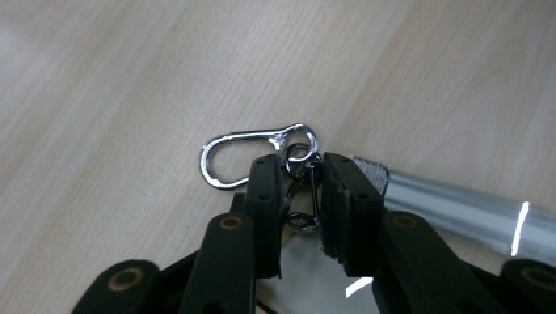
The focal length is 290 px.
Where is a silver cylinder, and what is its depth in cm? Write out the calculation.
Pixel: (459, 209)
Opposite edges: (468, 237), (479, 193)
Apparent size = √((479 - 468)² + (237 - 193)²) = 45 px
Actual size ≈ 1.9 cm
Depth = focal length · actual size / apparent size = 290 · 1.9 / 45 = 12.2 cm
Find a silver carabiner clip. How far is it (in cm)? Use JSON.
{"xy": [243, 148], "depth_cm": 11.5}
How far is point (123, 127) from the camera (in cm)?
11.5
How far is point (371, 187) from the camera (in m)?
0.07
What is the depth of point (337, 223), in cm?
8.0
